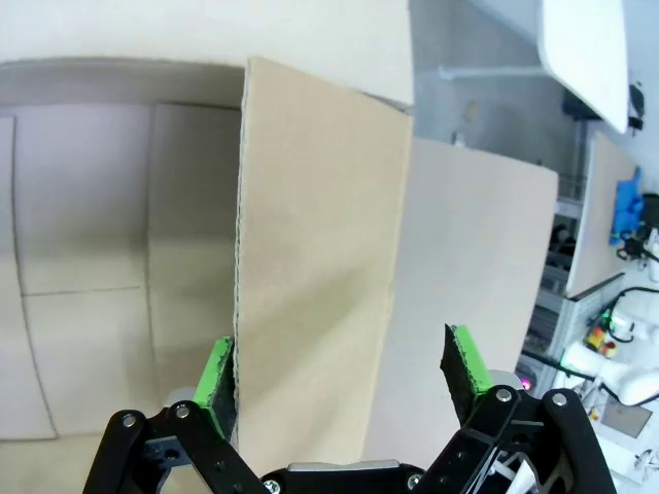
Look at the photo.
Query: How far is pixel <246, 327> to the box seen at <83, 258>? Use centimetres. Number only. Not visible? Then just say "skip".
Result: 15.2
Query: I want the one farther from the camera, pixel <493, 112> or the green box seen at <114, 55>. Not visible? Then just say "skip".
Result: skip
